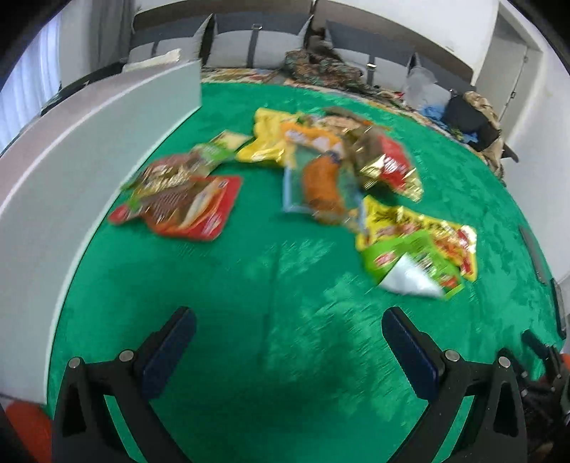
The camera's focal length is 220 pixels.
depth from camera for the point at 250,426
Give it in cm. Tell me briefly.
9.3 centimetres from the camera.
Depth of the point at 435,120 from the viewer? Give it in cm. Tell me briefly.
The depth is 86.7 centimetres.
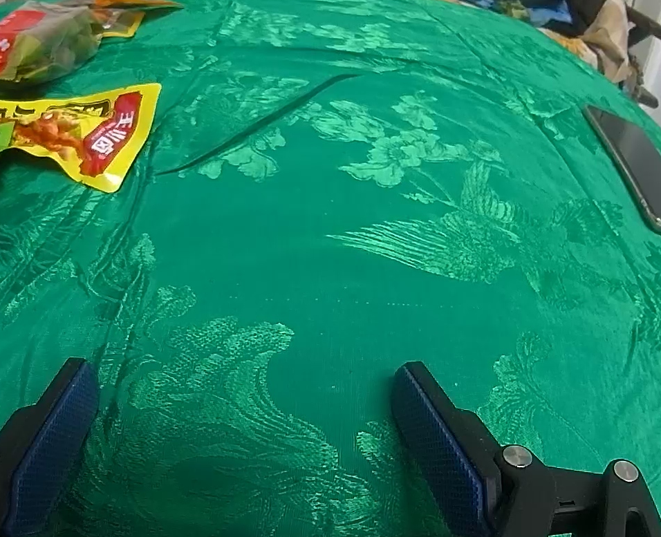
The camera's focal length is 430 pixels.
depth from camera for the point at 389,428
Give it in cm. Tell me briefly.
11.2 centimetres from the camera.
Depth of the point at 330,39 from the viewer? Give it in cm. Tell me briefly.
The depth is 31.8 centimetres.
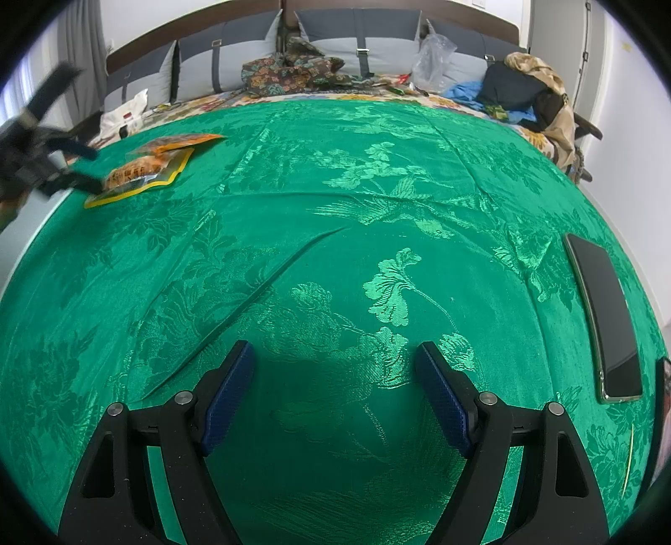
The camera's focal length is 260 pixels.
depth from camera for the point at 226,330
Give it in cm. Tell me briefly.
12.6 centimetres from the camera.
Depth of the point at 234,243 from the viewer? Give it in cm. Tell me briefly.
The depth is 16.5 centimetres.
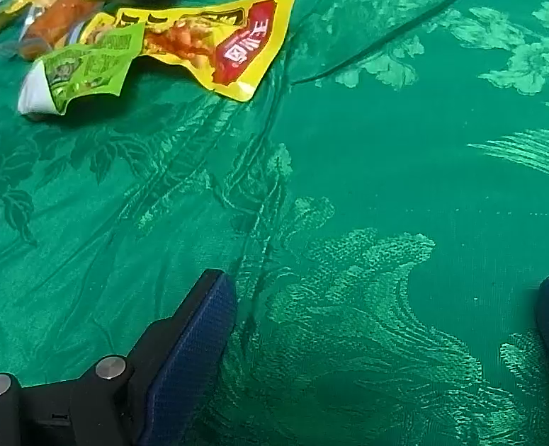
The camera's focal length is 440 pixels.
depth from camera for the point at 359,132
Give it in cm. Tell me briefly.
15.5 centimetres from the camera.
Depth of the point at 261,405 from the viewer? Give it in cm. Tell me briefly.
The depth is 10.5 centimetres.
